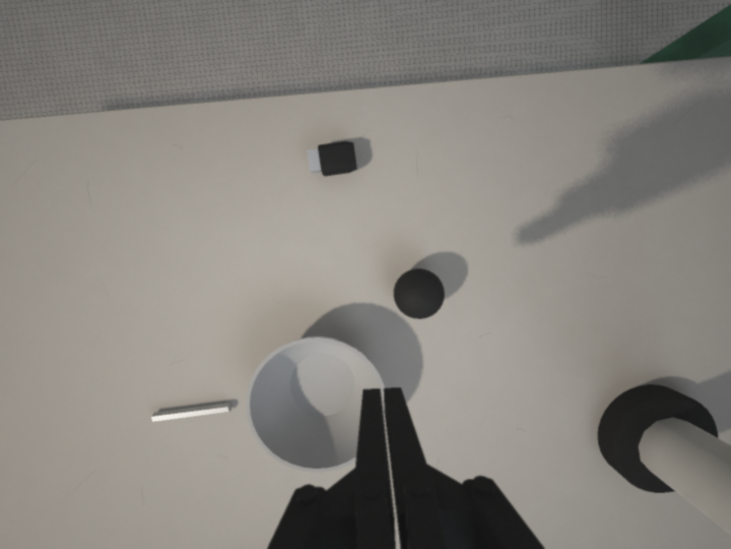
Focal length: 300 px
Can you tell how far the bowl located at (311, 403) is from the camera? 25.8 centimetres
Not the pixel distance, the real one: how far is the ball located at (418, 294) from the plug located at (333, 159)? 12.1 centimetres
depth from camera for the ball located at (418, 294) 21.4 centimetres
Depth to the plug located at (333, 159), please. 22.6 centimetres
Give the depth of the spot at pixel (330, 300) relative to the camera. 25.3 centimetres
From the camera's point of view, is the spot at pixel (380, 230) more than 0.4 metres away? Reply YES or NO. NO
